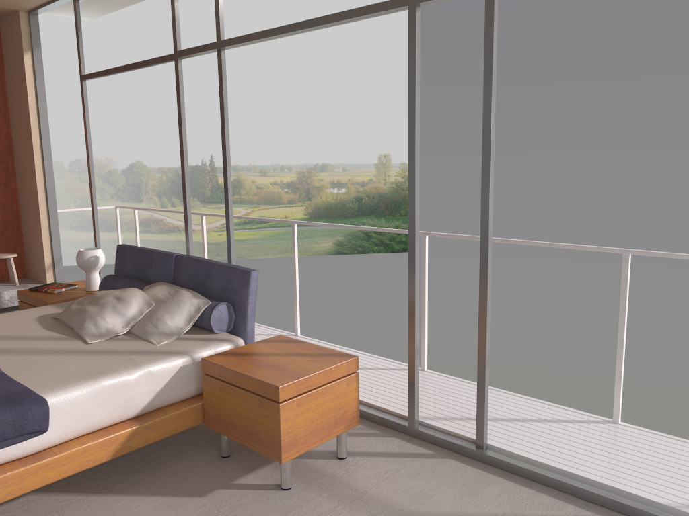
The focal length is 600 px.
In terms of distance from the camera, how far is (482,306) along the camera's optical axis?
3063 millimetres

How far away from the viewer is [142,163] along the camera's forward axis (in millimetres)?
22677

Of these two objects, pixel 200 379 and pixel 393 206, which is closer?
pixel 200 379

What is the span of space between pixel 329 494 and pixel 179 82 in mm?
3219

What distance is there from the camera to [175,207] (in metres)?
23.1

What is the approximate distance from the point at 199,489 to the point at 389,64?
22.3 meters

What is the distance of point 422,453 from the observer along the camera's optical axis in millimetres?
3261

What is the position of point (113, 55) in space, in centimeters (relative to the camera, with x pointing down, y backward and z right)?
(-745, -2192, -849)

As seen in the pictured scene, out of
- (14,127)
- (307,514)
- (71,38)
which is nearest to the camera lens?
(307,514)

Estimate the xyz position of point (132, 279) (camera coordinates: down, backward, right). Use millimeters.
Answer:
(159, -4338, -1538)

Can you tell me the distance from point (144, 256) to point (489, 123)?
2734 mm

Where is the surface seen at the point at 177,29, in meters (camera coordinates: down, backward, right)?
(-1.72, -4.50, -1.26)

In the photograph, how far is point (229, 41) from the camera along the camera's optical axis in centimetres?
409

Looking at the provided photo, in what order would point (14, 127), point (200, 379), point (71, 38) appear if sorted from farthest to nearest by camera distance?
point (71, 38) > point (14, 127) > point (200, 379)

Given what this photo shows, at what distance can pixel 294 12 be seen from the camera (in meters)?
22.6

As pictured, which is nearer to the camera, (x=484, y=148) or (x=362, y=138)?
(x=484, y=148)

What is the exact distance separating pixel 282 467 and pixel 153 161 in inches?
848

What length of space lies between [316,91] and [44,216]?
17809 mm

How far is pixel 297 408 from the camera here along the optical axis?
9.37ft

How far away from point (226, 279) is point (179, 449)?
3.41ft

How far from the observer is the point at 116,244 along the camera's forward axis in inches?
906

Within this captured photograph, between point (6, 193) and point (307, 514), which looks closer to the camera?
point (307, 514)

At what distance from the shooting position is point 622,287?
3.29 m
